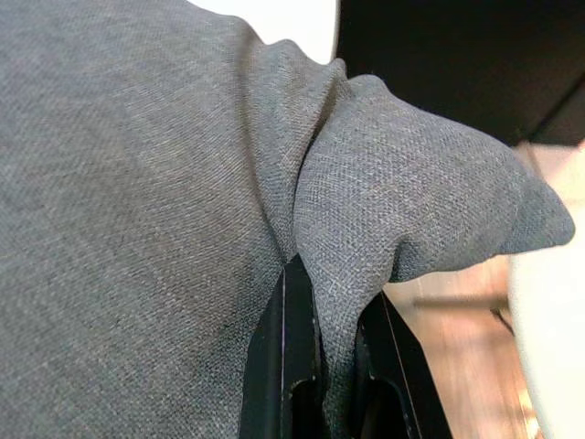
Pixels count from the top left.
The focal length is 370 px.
- Can you see whether the point at (25, 405) or the fabric at (184, 183) is farther from the camera?
= fabric at (184, 183)
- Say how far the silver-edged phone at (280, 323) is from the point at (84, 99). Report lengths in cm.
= Silver-edged phone not visible.
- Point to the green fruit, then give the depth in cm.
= Can't see any green fruit.
